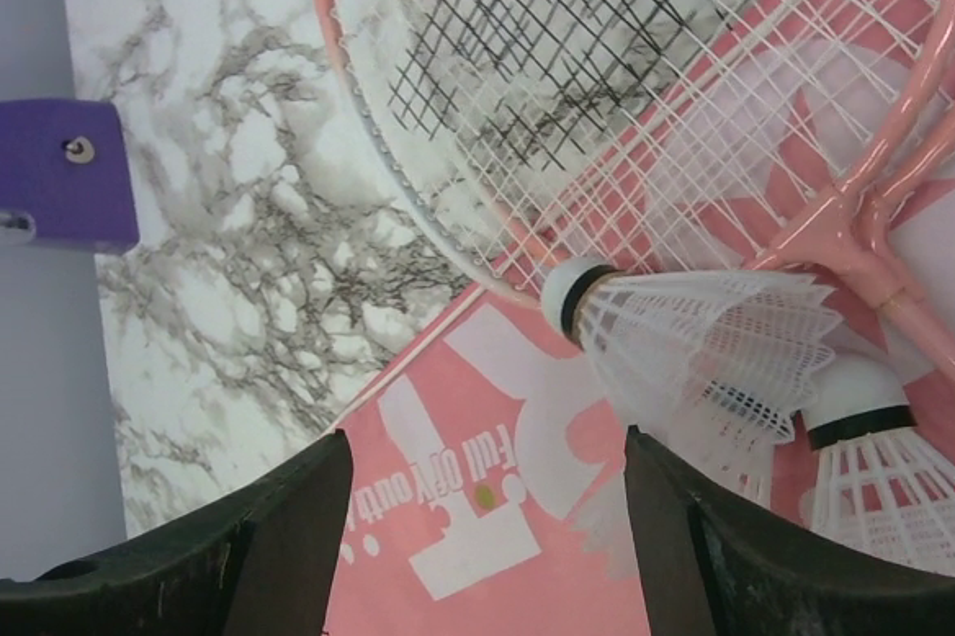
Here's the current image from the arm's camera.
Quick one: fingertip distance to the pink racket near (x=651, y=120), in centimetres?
13.2
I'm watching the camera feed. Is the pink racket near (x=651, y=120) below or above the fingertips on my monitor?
above
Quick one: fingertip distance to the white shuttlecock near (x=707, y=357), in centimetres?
6.5
